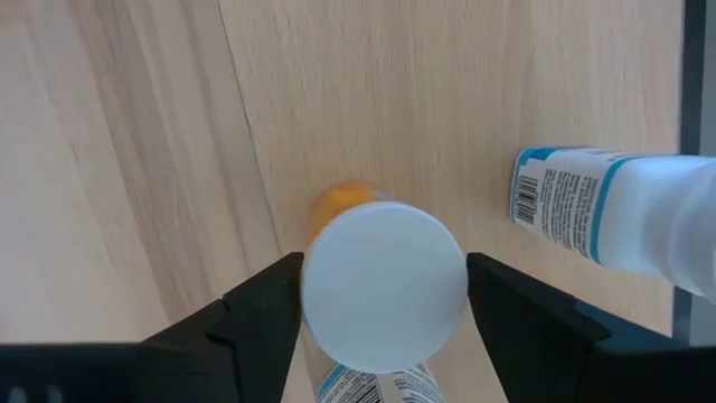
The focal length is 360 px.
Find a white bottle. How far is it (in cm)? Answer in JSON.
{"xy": [620, 205], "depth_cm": 10.5}
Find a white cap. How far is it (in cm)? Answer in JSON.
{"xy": [384, 274], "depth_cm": 8.9}
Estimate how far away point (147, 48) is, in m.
0.172
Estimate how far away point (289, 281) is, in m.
0.087
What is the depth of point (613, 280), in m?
0.184
